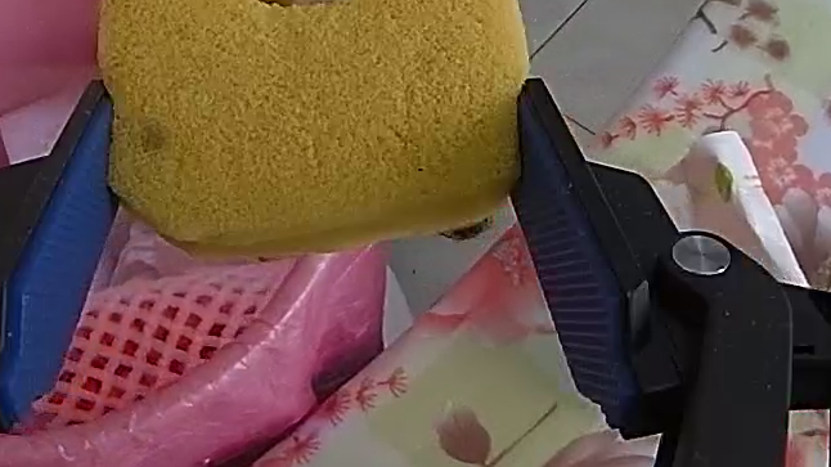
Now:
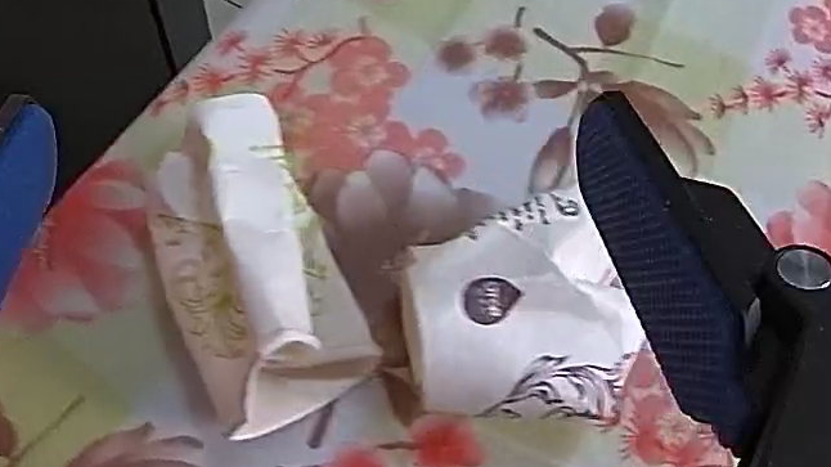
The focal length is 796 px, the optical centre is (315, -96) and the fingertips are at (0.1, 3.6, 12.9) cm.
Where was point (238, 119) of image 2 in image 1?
[732, 152]
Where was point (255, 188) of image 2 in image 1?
[759, 210]
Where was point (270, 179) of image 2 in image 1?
[762, 203]
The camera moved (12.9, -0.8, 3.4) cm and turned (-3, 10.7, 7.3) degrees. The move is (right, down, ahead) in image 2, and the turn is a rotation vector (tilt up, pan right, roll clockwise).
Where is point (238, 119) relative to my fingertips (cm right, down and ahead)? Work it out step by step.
Match in image 1: (732, 152)
Lens distortion: too large to triangulate
Estimated depth ≈ 22.8 cm
Right of the camera ≈ -2.3 cm
Down from the camera ≈ 6.3 cm
Offset = (right, down, depth) - fingertips = (-2.3, 6.3, 22.8) - (0.1, 3.6, 12.9) = (-2.4, 2.7, 9.9) cm
Between the fingers? no
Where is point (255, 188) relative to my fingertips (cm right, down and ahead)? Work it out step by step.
Match in image 1: (759, 210)
Lens distortion: too large to triangulate
Estimated depth ≈ 20.7 cm
Right of the camera ≈ -1.6 cm
Down from the camera ≈ 7.7 cm
Offset = (right, down, depth) - fingertips = (-1.6, 7.7, 20.7) - (0.1, 3.6, 12.9) = (-1.7, 4.1, 7.8) cm
Between the fingers? no
